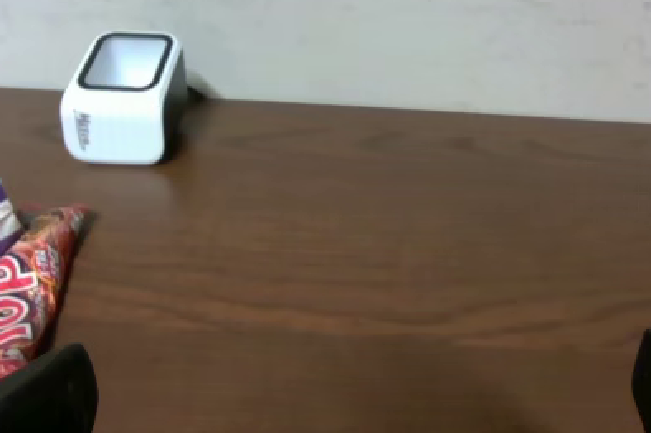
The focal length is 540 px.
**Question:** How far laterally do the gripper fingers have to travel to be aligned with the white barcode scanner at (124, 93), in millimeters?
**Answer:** Roughly 199 mm to the left.

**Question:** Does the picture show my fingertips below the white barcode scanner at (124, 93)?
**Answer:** Yes.

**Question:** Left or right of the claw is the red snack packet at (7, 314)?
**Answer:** left

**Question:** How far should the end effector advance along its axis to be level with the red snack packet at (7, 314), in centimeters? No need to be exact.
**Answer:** Close to 17 cm.

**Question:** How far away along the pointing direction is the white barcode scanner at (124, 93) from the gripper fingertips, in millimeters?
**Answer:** The white barcode scanner at (124, 93) is 377 mm ahead.

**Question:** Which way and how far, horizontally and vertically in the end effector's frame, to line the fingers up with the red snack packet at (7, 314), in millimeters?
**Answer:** Aligning the claw with the red snack packet at (7, 314) in the gripper's frame takes 193 mm to the left and 113 mm down.

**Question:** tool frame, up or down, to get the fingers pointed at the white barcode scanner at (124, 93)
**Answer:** To aim directly at the white barcode scanner at (124, 93), the end effector must shift, in its own frame, down.

